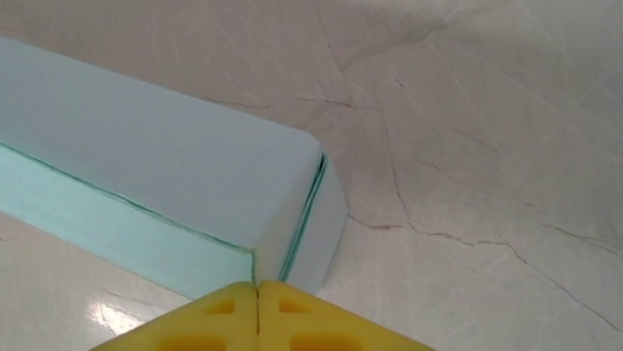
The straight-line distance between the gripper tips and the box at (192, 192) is 3 centimetres.
